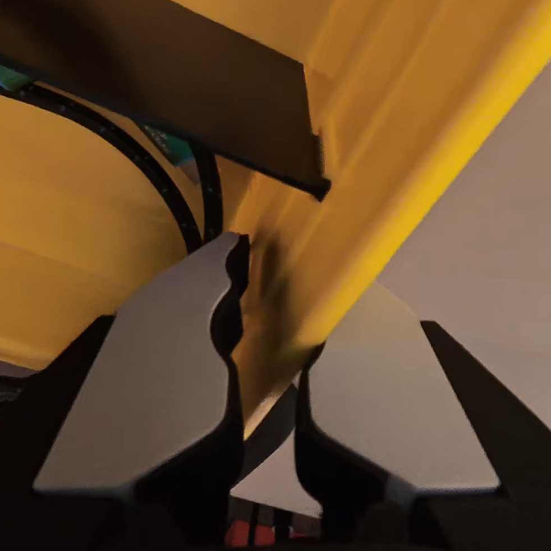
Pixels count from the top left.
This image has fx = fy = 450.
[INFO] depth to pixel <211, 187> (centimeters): 16.0
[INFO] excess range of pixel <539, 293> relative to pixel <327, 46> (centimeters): 8.3
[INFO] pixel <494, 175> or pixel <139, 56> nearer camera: pixel <139, 56>
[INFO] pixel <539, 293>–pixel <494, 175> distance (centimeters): 7.1
